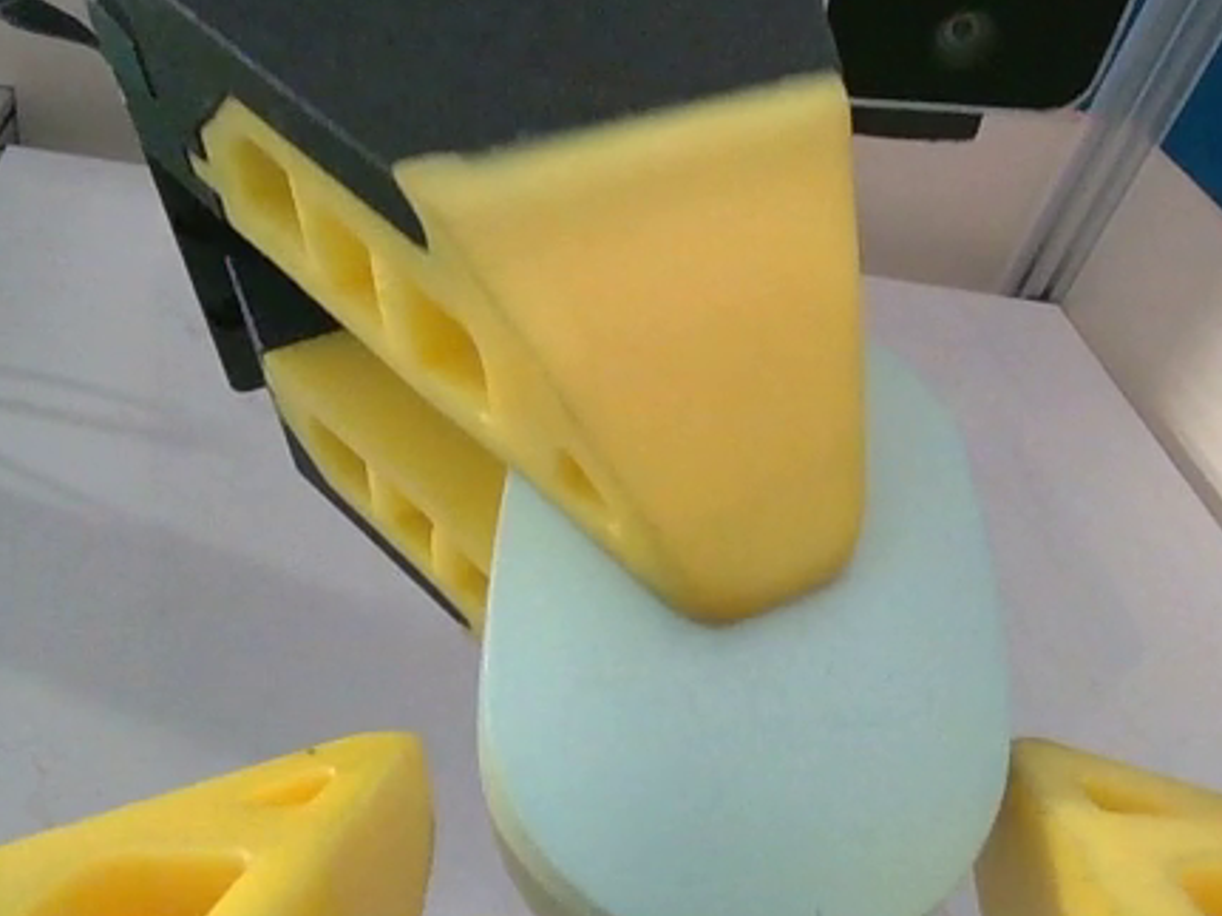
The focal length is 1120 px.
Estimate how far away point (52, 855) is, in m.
0.069
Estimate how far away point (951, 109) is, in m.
0.162
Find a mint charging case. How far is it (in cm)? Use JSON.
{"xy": [749, 789], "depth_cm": 7.9}
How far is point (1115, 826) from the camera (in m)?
0.073
